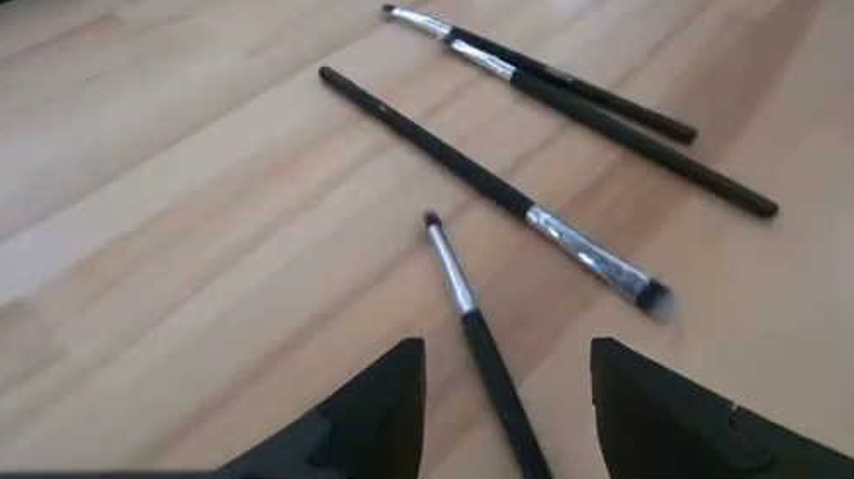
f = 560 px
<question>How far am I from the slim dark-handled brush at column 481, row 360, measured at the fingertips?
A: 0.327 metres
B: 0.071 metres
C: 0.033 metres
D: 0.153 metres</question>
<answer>C: 0.033 metres</answer>
